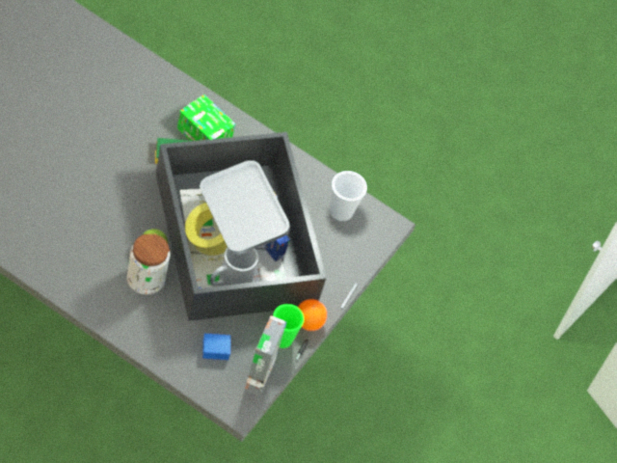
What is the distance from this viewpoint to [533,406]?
4.782m

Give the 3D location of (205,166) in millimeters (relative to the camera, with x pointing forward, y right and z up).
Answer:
(4259, -240, 152)

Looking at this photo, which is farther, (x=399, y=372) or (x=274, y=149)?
(x=399, y=372)

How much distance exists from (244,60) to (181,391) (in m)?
1.542

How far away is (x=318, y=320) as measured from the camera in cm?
405.1

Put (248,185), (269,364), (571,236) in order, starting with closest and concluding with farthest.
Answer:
(269,364) < (248,185) < (571,236)

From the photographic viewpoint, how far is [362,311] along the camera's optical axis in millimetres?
4856

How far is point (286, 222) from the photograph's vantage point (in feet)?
13.296

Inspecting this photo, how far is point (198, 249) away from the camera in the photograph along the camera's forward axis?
4.134 metres

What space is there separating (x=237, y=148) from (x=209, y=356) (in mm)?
519

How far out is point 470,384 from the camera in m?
4.787

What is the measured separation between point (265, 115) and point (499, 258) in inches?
30.54

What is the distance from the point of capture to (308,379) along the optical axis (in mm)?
4717

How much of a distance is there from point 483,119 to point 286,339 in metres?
1.487

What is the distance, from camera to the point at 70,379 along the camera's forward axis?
4.607 meters

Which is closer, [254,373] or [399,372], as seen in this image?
[254,373]

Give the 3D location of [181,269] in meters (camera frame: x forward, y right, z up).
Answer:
(4.070, -0.283, -0.085)
